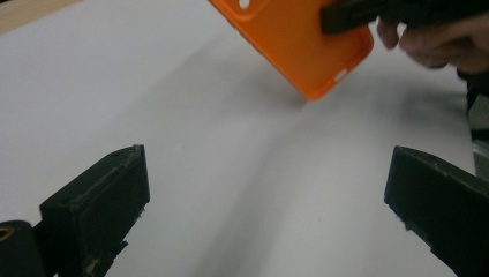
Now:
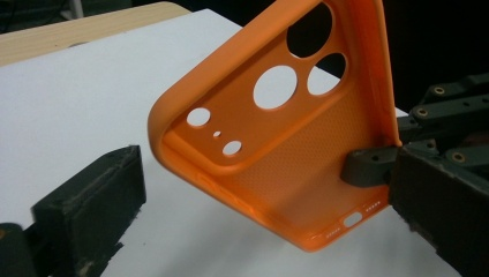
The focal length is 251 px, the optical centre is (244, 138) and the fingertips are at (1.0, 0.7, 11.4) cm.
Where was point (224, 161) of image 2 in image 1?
[242, 11]
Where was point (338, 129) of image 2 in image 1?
out of view
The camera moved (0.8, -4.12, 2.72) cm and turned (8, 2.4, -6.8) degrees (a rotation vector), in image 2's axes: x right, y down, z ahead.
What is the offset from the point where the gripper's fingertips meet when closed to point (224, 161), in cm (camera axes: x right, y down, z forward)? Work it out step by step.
In image 1: (242, 11)
Lens distortion: small
With the camera's turn undone = (242, 11) rotated by (-8, -2.4, 6.8) degrees = (244, 52)
Parallax in y = 52 - 161 = -109 px
Pixels from centre = 52 - 138 = -86 px
Depth = (focal length * move down - pixels from centre * move ahead) / parallax = (251 * (-4.12) - (-86) * 2.72) / (-109) = (-1034.12 - (-233.92)) / (-109) = -800.2 / (-109) = 7.3 cm
Right of the camera = (x - centre x) * depth / focal length = (224 - 244) * 7.3 / 251 = -0.6 cm
Down from the camera = (y - centre y) * depth / focal length = (161 - 138) * 7.3 / 251 = 0.7 cm
From the fingertips = (right, down, depth) - fingertips = (-0.6, 0.7, 7.3) - (1.0, 0.7, 11.4) = (-1.6, 0.0, -4.1) cm
Is that point where the fingertips would close? maybe
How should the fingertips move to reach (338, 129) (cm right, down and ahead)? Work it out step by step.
In image 1: out of view, so can't triangulate
Depth by eye ≈ 9.5 cm
Right of the camera = (x - centre x) * depth / focal length = (338 - 244) * 9.5 / 251 = 3.6 cm
Down from the camera = (y - centre y) * depth / focal length = (129 - 138) * 9.5 / 251 = -0.3 cm
From the fingertips = (right, down, depth) - fingertips = (3.6, -0.3, 9.5) - (1.0, 0.7, 11.4) = (2.6, -1.0, -1.9) cm
Is that point where the fingertips would close? maybe
